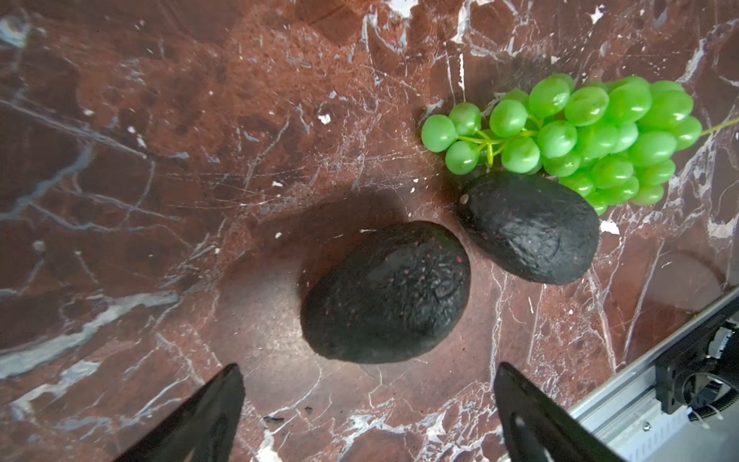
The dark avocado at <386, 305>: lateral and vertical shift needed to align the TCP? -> right 1 cm / up 1 cm
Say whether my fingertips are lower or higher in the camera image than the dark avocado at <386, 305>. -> lower
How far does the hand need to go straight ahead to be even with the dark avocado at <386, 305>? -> about 2 cm
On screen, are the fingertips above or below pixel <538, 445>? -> above
